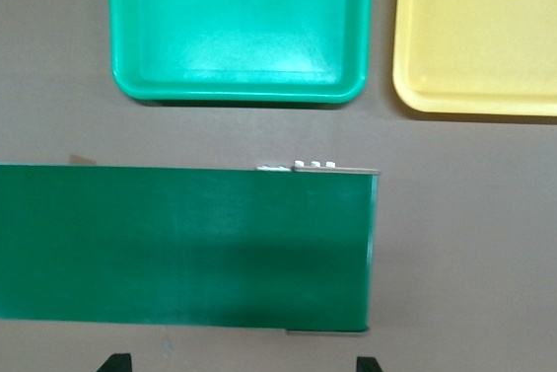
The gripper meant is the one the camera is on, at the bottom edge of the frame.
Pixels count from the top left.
1. If the gripper were to line up with the yellow tray at pixel column 491, row 58, would it shift left or right?
Looks like right.
2. Project the fingertip-to-yellow tray at pixel column 491, row 58 vector onto the approach axis: how long is it?
255 mm ahead.
